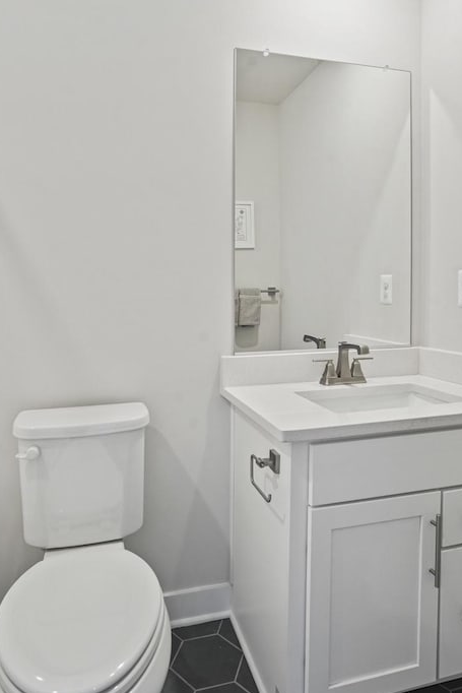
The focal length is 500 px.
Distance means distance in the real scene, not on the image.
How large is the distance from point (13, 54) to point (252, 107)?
78 centimetres

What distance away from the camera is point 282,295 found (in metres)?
1.77

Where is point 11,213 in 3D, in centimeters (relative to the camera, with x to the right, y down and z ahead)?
(-68, -41, 153)

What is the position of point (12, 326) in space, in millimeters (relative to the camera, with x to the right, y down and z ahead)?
(-685, -65, 1565)

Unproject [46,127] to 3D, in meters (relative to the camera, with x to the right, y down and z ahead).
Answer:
(-0.58, -0.69, 1.53)

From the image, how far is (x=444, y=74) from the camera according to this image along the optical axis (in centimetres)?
175

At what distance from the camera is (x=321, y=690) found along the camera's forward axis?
131cm

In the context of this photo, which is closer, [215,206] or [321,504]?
[321,504]

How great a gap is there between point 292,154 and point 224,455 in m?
1.10

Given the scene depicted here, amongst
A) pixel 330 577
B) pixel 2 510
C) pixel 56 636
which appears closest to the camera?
pixel 56 636

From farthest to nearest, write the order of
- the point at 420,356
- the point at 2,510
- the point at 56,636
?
the point at 420,356
the point at 2,510
the point at 56,636

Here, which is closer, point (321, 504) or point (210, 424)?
point (321, 504)

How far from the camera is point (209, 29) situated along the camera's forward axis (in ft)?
5.36

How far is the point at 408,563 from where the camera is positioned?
53.6 inches

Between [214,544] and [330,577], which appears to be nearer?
[330,577]

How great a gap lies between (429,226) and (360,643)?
1.41 m

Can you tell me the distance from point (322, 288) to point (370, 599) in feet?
3.27

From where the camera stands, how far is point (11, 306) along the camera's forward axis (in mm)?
1558

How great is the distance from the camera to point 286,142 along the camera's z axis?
1.72 m

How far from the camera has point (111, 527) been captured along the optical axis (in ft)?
4.98

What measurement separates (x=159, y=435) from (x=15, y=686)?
84 cm

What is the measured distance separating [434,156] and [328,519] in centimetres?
139

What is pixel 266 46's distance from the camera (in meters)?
1.69
